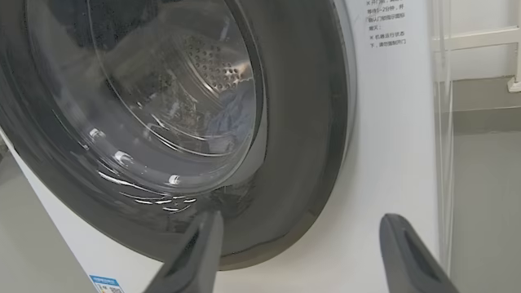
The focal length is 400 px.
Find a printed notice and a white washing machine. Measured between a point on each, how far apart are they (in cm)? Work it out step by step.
Printed notice: pixel (384, 2), depth: about 29.8 cm
White washing machine: pixel (275, 39), depth: about 30.5 cm
Difference in the image plane: about 8.5 cm
Depth difference = 30.5 - 29.8 = 0.7 cm
Distance = sqrt(difference in the image plane^2 + depth difference^2) = sqrt(8.5^2 + 0.7^2) = 8.5 cm
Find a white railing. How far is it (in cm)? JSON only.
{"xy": [518, 35], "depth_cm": 92.8}
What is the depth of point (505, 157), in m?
0.926
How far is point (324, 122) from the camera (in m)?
0.315
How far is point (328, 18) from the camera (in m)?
0.282
